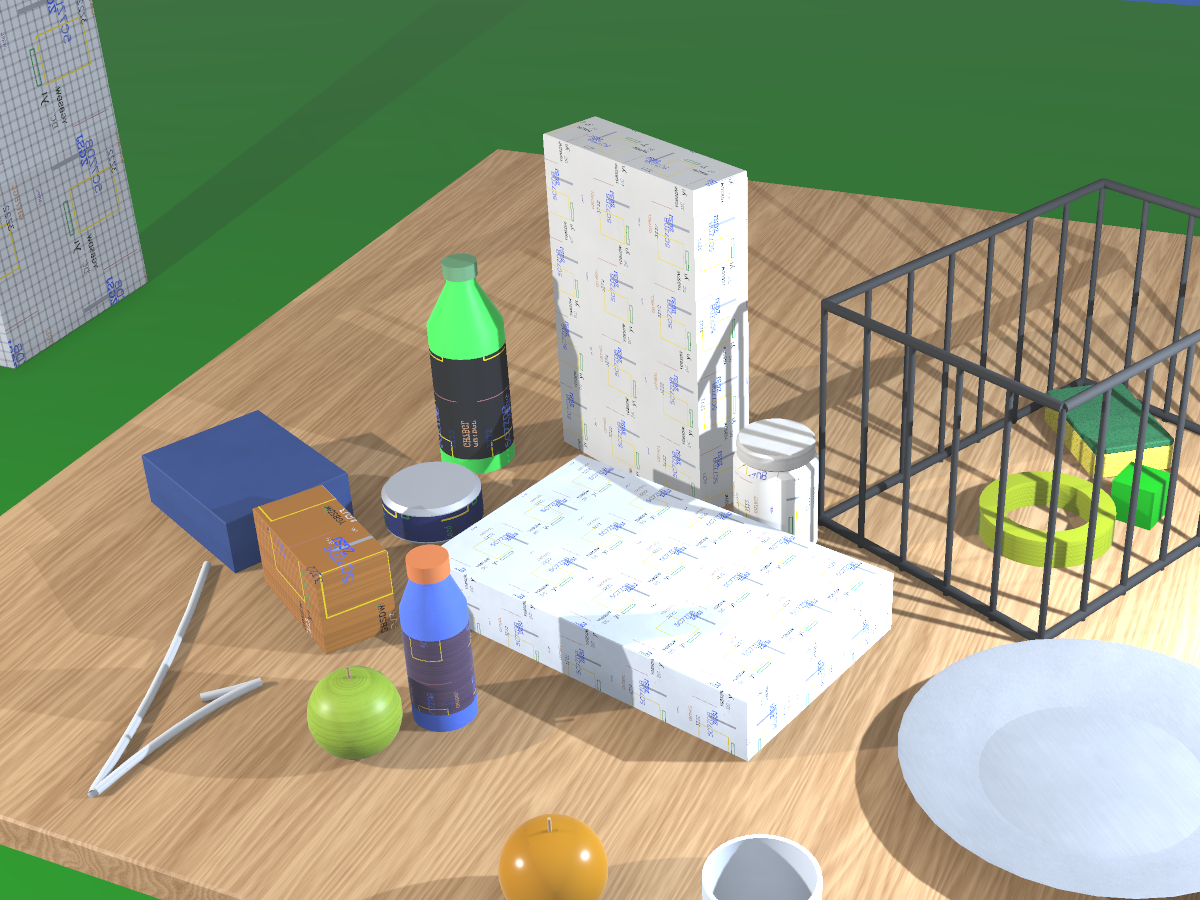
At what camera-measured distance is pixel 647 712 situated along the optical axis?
1.259m

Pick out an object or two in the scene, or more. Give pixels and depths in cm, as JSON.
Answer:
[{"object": "bottle", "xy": [470, 372], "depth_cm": 150.9}, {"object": "can", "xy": [432, 502], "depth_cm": 145.7}]

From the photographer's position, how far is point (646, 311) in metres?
1.430

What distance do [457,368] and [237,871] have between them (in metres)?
0.516

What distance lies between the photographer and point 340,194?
13.999 feet

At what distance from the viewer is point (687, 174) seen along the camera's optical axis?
1.358 m

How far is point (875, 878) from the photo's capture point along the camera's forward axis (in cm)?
110.9

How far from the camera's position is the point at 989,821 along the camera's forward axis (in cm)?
113.6

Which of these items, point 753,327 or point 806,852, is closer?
point 806,852

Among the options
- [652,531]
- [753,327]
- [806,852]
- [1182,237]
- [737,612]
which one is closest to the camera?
[806,852]

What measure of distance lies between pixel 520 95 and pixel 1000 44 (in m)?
1.391

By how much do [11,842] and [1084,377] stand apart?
102.0 centimetres

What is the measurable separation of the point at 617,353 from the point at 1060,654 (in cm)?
45.0

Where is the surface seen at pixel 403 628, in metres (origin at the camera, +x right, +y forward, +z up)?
(-0.138, 1.222, -0.125)

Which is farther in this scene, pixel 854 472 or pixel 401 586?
pixel 854 472

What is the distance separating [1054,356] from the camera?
1591 millimetres

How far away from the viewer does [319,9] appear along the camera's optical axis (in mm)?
5652

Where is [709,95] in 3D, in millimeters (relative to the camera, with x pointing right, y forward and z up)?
(298, 4754, 965)
